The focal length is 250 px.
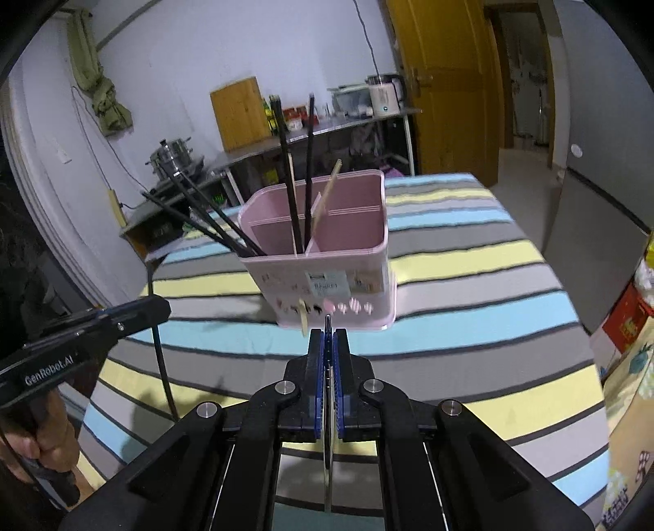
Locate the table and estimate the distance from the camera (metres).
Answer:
(491, 286), 0.255 metres

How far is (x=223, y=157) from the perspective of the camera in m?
1.262

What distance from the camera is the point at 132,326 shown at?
119mm

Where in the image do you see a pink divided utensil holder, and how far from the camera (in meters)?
[327,282], 0.235 meters

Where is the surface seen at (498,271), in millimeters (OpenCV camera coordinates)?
(220, -4, 266)

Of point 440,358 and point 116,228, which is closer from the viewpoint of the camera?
point 440,358

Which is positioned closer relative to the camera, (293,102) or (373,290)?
(373,290)

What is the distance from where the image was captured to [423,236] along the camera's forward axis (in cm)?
35.4

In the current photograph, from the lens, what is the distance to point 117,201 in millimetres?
1023

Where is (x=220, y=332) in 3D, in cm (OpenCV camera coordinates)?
(-14.4, 8.0, 31.9)

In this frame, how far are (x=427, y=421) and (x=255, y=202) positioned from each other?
0.268 meters

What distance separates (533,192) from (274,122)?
2.131m

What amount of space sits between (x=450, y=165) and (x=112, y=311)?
1892 millimetres

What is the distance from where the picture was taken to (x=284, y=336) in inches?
11.48

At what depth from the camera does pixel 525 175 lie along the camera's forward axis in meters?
1.748

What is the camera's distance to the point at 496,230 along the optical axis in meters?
0.316

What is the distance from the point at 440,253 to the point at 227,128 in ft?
5.075

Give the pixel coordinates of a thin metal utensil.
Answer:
(327, 449)

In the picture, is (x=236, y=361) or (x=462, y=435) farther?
(x=236, y=361)

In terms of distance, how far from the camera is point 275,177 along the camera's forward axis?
1497mm
